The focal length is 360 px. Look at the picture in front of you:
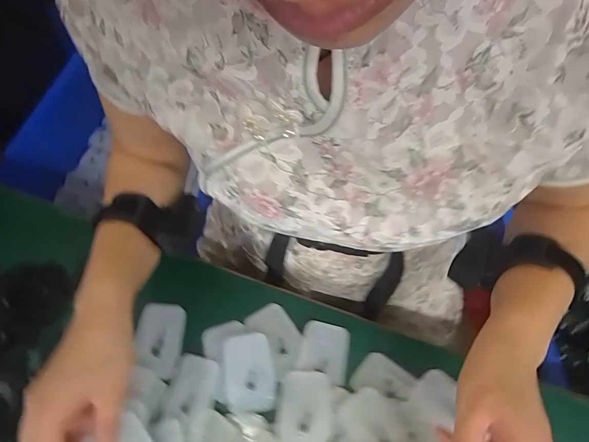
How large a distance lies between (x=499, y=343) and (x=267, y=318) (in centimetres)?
21.3

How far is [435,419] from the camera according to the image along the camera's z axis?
0.32 meters

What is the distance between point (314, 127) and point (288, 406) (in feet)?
0.83

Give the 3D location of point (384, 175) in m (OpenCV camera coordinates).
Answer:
(0.058, -0.029, 0.234)

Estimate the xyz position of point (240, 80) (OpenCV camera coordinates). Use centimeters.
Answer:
(-3.2, -8.3, 21.7)

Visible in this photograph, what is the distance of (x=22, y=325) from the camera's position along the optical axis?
0.37 m

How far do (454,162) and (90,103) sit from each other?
0.83 metres

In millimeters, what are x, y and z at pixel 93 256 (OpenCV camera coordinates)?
(-177, 31, 324)

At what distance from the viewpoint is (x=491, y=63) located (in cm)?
18.7

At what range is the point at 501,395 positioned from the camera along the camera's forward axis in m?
0.24

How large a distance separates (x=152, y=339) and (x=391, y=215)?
272mm

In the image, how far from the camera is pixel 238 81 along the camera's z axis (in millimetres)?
217

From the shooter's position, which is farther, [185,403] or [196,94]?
[185,403]

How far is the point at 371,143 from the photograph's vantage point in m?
0.21

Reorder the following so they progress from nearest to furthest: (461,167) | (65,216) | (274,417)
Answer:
(461,167) → (274,417) → (65,216)

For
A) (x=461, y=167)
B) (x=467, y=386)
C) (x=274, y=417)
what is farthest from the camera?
(x=274, y=417)

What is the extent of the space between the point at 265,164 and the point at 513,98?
15.5 centimetres

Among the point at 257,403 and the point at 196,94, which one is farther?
the point at 257,403

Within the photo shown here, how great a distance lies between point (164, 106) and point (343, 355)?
0.905 feet

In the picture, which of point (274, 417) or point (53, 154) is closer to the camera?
point (274, 417)

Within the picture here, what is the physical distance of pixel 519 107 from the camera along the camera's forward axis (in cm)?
19.2

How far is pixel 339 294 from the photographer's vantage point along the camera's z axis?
43.2 cm

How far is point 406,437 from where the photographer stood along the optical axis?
323mm
